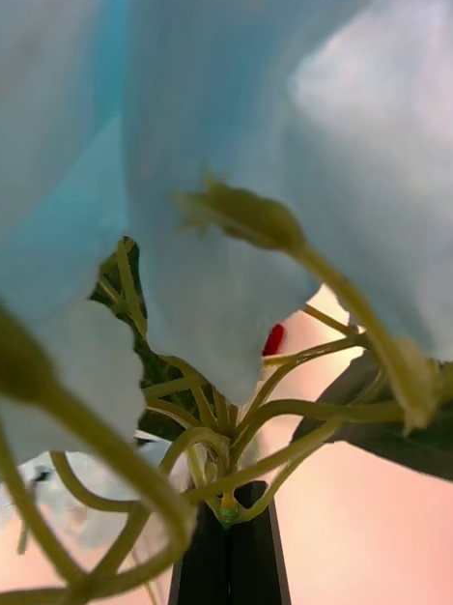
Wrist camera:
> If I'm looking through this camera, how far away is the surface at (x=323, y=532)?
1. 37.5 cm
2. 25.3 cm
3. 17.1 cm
2.
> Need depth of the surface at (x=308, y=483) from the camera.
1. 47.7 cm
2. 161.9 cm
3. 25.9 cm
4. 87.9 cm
3.
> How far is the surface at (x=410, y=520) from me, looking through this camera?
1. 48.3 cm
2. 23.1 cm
2.
